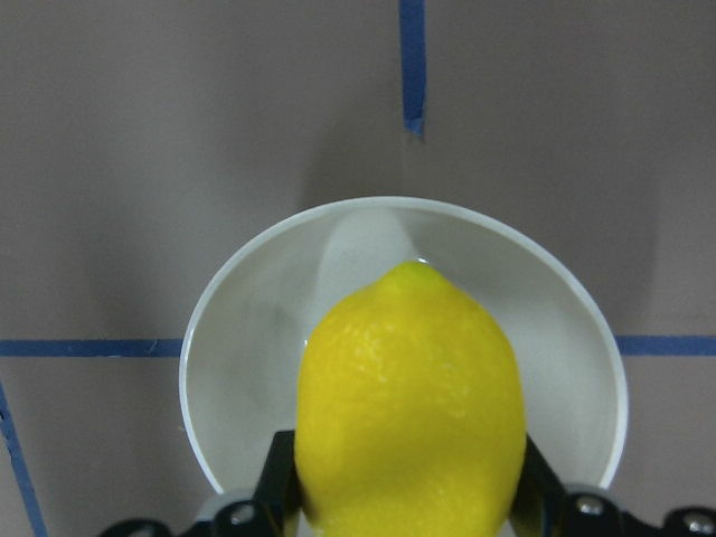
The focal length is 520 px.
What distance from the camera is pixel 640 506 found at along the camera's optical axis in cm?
25.4

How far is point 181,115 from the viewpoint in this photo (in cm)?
22.9

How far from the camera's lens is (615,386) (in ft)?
0.536

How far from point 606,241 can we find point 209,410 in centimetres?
17.4

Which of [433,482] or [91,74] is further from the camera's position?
[91,74]

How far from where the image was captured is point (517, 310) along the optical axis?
220 millimetres

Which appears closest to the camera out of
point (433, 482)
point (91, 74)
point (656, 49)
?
point (433, 482)

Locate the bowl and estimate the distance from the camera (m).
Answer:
(252, 324), 0.211 m

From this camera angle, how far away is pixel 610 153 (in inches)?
8.18

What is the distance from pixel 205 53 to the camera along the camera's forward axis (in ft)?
0.719

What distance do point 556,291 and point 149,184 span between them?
18.2 centimetres

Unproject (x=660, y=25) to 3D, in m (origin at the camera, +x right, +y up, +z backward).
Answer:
(0.111, 0.090, -0.192)

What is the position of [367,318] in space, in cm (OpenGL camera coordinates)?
(0.2, -1.3, -13.3)

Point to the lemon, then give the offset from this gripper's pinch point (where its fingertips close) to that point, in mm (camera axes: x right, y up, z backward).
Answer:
(408, 391), offset (0, 28, 36)

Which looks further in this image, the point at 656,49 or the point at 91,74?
the point at 91,74

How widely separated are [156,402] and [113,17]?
188 millimetres

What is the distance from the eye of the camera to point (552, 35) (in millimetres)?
198

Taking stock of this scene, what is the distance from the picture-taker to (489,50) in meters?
0.203

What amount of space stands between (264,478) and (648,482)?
21.0cm
